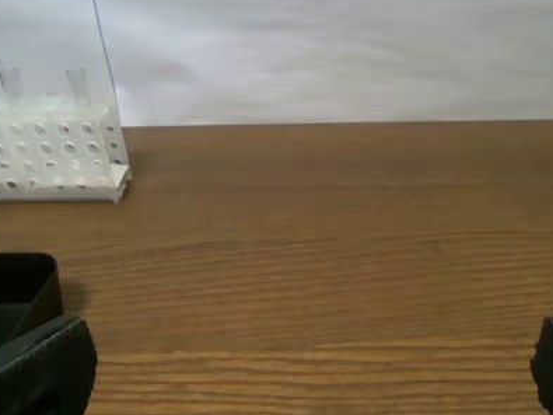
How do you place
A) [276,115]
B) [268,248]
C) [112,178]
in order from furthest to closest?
[276,115] → [112,178] → [268,248]

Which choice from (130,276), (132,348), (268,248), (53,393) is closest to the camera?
(53,393)

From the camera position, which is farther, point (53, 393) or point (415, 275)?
point (415, 275)

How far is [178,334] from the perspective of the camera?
32.5 cm

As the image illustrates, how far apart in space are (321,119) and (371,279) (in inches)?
12.78

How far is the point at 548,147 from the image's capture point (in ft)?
1.806

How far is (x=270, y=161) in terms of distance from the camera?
538mm

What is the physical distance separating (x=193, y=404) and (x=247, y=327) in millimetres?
66

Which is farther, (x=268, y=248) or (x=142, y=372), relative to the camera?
(x=268, y=248)

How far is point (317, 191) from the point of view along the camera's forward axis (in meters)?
0.480

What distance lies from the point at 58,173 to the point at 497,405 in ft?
1.409

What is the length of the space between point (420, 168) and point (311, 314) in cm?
25.8

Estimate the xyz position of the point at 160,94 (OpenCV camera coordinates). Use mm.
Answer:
(-151, -148, 611)

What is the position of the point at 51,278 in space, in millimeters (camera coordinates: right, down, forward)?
(-149, 47, 317)

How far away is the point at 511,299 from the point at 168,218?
0.310 m

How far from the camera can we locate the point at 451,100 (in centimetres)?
61.4

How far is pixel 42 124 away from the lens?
440mm

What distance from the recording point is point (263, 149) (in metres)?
0.567

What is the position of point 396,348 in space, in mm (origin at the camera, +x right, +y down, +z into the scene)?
(82, 95, 306)

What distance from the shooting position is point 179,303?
0.351 metres

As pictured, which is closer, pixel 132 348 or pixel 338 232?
pixel 132 348

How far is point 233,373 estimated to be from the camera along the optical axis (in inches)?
11.64

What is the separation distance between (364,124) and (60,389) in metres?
0.580
